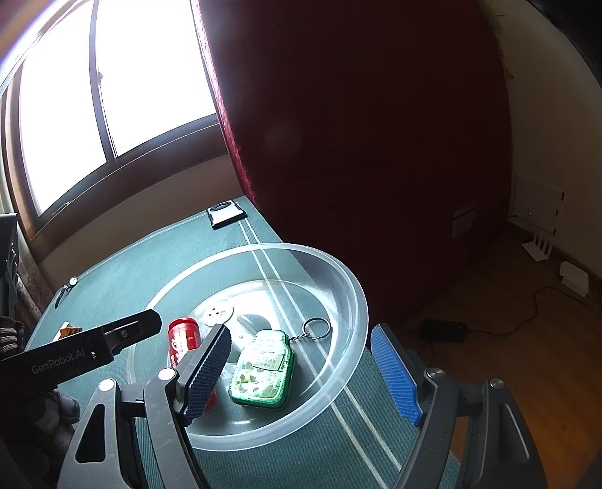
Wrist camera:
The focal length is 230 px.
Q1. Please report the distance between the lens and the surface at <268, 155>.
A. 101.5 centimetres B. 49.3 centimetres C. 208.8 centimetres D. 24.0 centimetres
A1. B

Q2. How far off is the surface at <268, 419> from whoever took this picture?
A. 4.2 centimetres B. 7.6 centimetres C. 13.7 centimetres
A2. C

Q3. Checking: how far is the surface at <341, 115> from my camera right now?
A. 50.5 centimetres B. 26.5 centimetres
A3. A

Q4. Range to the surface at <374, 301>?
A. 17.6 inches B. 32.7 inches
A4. B

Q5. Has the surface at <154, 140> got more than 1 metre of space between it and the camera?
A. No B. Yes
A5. A

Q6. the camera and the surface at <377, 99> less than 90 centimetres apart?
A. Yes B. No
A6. A

